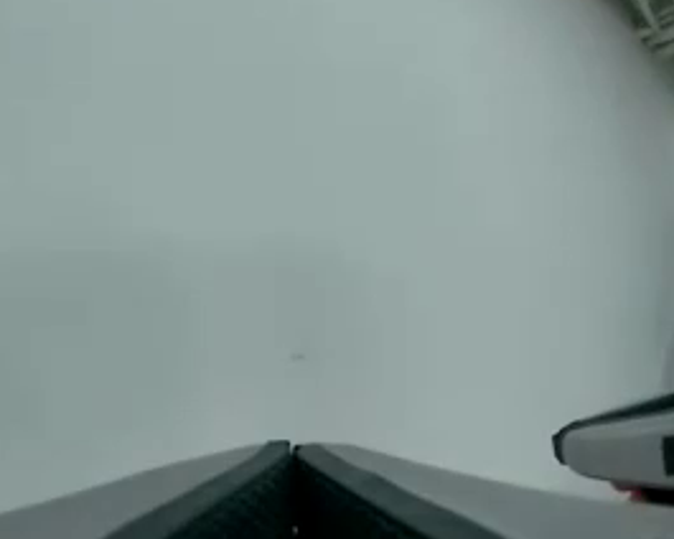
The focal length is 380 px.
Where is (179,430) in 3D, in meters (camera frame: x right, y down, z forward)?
(-0.212, 0.224, 0.475)

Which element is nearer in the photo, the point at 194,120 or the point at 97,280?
the point at 97,280

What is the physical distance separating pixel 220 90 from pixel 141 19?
165 millimetres

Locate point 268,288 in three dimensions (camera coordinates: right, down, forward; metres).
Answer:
(-0.100, 0.028, 0.552)

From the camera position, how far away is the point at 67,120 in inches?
16.19

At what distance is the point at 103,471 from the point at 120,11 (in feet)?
2.154

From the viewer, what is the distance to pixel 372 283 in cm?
64.9

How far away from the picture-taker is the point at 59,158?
40.7 centimetres

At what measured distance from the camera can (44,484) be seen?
0.376 m

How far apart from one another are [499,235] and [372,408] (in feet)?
1.570

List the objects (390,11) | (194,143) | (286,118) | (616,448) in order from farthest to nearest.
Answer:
(390,11), (286,118), (194,143), (616,448)

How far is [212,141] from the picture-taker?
515mm

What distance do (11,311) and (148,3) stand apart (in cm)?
48.4

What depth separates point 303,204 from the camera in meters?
0.587

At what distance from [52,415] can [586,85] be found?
5.547ft

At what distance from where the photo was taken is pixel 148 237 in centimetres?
46.6

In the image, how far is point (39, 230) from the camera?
39.4 centimetres

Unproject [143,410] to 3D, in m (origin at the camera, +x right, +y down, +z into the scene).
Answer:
(-0.252, 0.190, 0.452)

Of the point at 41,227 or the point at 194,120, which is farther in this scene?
the point at 194,120

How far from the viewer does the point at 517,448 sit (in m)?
0.869

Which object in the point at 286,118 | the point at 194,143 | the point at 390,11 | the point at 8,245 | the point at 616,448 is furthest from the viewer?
the point at 390,11

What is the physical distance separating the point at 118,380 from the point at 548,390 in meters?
0.995

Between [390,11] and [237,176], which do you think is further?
[390,11]
